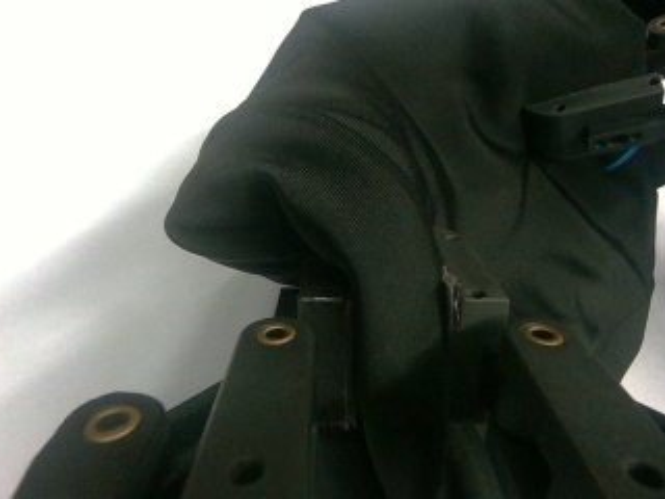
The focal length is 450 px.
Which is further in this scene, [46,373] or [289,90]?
[46,373]

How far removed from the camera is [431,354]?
0.08 meters

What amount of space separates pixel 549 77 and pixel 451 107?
4.6 centimetres

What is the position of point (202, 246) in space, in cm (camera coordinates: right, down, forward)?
(-3.0, -0.1, 10.6)

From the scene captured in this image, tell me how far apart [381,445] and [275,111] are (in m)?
0.07

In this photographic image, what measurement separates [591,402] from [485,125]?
12.5 cm

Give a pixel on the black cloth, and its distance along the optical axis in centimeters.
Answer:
(389, 208), 8.6 centimeters

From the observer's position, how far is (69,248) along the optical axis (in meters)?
0.16

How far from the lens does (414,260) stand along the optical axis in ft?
0.28

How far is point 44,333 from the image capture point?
0.15m

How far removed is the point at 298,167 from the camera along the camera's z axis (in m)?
0.09

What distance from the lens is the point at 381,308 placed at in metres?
0.08

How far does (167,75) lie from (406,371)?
7.52 inches

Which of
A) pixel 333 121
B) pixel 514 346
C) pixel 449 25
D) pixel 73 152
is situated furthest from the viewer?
pixel 73 152

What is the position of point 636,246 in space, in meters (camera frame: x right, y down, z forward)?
(0.131, -0.001, 0.191)

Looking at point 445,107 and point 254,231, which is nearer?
point 254,231

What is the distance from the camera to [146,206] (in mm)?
178

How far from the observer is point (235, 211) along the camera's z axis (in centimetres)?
9.7
